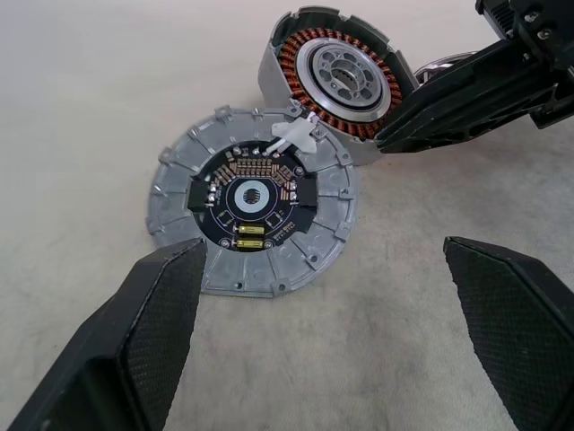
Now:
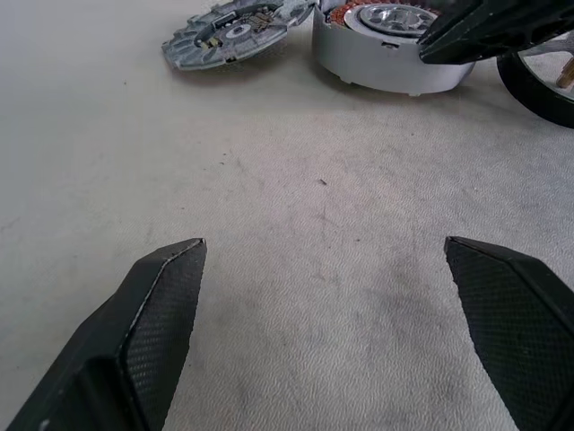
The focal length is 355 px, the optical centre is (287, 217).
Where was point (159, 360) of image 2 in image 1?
on the gripper
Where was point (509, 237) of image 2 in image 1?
hidden
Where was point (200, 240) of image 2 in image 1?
on the gripper
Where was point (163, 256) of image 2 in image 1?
on the gripper
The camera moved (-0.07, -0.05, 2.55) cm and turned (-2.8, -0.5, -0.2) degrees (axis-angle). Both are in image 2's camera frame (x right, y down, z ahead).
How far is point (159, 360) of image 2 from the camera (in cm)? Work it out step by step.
Same point in image 1: it moves with the camera, so can't triangulate
Depth ≈ 6.7 cm
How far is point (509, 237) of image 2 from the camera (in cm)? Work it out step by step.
Same point in image 1: hidden, so can't triangulate
Depth ≈ 11.9 cm
